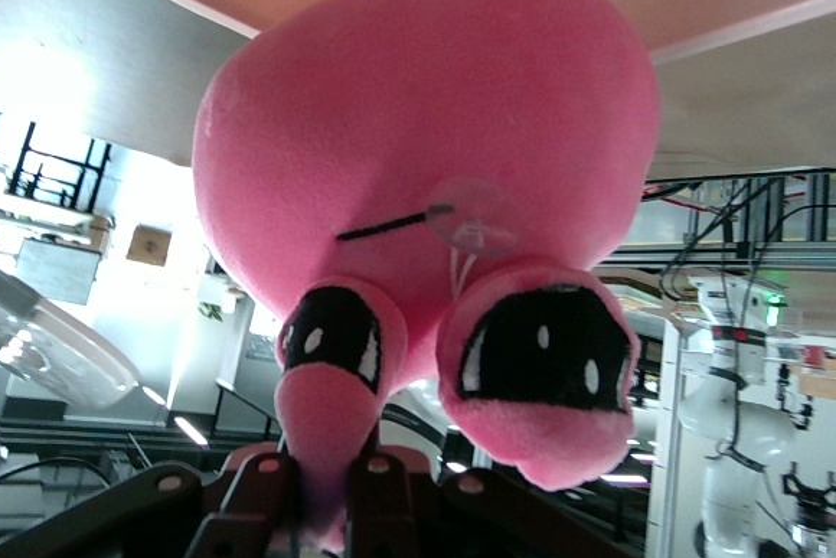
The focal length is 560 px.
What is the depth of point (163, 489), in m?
0.107
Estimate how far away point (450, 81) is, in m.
0.158
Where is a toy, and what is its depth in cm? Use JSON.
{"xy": [424, 153], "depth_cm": 15.7}
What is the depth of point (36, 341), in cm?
43.0
